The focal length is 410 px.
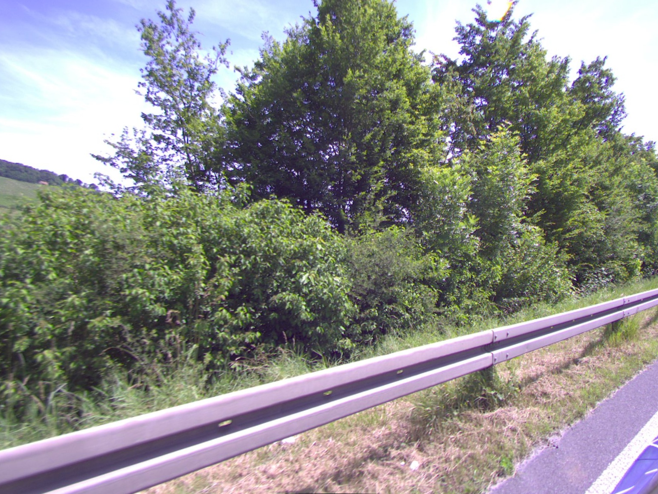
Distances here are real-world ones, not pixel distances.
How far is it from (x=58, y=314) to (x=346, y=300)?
3807 millimetres

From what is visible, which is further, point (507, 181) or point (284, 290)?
point (507, 181)

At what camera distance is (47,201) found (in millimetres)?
4877

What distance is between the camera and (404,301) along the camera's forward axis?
673cm

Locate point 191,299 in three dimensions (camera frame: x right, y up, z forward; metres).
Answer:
(-1.56, -0.57, 4.65)

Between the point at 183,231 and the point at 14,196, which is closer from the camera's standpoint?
the point at 183,231

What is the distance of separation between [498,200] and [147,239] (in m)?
8.02

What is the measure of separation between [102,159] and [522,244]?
403 inches

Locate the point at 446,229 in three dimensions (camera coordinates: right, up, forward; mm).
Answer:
(2471, 365, 8575)

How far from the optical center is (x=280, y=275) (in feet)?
19.6

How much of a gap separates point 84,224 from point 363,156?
17.7ft

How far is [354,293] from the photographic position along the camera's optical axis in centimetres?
672

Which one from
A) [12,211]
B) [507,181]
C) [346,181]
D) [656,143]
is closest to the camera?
[12,211]

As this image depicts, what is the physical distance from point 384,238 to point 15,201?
5.04m

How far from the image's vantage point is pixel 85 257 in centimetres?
434

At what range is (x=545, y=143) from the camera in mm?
14794

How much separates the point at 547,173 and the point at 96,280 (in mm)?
13715

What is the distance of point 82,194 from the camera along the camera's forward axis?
523 centimetres

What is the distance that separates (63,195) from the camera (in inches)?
204

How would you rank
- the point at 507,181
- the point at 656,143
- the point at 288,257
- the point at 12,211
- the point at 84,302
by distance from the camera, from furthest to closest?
the point at 656,143
the point at 507,181
the point at 288,257
the point at 12,211
the point at 84,302

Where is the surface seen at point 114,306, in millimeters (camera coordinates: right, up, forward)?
(-2121, -562, 4069)

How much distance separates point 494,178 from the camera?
9.45m

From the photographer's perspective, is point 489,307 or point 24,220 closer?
point 24,220
